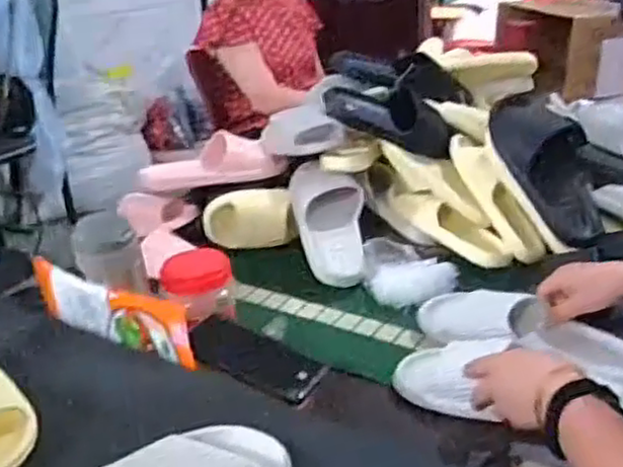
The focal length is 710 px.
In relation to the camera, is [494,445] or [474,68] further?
[474,68]

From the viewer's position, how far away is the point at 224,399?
2.399 ft

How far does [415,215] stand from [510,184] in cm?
16.8

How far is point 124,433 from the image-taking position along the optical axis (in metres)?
0.669

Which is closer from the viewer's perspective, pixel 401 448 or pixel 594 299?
pixel 401 448

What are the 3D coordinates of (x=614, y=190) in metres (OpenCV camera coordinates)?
(0.487, -0.069, 1.122)

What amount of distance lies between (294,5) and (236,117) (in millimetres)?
391

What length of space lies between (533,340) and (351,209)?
37.5 cm

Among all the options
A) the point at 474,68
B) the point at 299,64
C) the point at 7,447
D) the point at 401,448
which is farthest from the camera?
the point at 299,64

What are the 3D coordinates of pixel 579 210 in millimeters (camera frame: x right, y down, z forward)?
(411, -36, 1070)

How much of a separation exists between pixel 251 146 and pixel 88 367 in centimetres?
58.7

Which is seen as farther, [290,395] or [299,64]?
[299,64]

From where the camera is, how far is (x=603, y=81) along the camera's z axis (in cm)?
235.5

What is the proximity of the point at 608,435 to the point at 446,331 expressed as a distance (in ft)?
1.259

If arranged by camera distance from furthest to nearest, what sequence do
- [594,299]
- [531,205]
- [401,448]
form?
[531,205]
[594,299]
[401,448]

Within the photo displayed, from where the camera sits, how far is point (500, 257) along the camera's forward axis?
1.144 meters

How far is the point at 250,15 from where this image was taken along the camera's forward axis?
6.883ft

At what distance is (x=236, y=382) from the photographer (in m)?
0.757

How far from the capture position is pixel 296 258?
1.131 m

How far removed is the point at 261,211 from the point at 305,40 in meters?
1.189

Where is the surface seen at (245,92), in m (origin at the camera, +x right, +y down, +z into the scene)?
(-0.196, -0.424, 2.124)

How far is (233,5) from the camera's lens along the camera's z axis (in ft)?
6.770

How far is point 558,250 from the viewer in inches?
43.16
